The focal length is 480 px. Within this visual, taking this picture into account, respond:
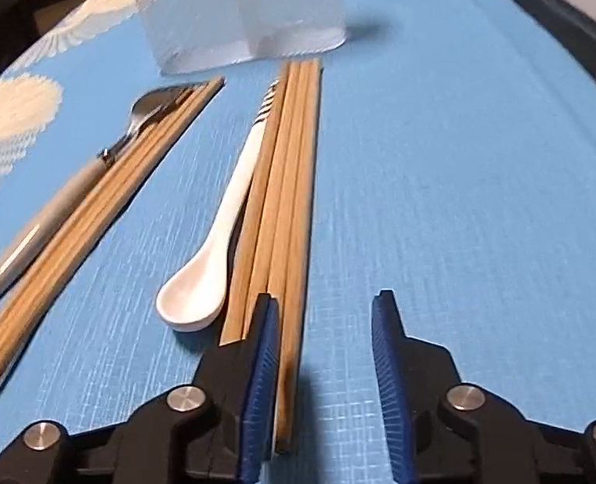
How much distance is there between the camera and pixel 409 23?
31.5 cm

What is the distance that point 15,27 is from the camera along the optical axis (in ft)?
2.718

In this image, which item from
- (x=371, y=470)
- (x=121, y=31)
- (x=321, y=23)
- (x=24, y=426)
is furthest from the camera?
(x=121, y=31)

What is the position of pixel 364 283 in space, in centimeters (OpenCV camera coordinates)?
(2.2, 1.4, 16.2)

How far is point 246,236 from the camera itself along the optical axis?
18.4 centimetres

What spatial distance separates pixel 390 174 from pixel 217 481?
157mm

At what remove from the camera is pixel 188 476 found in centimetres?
6.9

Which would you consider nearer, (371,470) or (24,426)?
(371,470)

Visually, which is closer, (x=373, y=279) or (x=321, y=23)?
(x=373, y=279)

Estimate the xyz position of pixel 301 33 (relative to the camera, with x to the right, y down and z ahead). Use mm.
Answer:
(2, -141, 304)

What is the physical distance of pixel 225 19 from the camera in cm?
30.1

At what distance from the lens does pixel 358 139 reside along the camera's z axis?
0.222 meters

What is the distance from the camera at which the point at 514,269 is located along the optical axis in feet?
0.502

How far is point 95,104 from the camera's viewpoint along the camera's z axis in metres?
0.318

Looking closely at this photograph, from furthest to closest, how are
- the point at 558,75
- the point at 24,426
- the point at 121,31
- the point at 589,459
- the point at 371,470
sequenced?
the point at 121,31 > the point at 558,75 > the point at 24,426 > the point at 371,470 > the point at 589,459

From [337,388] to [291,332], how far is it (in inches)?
0.96

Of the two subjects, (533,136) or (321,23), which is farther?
(321,23)

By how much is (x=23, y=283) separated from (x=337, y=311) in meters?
0.135

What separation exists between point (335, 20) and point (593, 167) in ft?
0.649

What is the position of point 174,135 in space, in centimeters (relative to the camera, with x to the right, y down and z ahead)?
(-6.7, -5.6, 24.7)

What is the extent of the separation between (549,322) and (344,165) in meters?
0.113

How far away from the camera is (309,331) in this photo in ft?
0.500

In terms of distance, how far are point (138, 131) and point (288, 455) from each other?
0.656ft
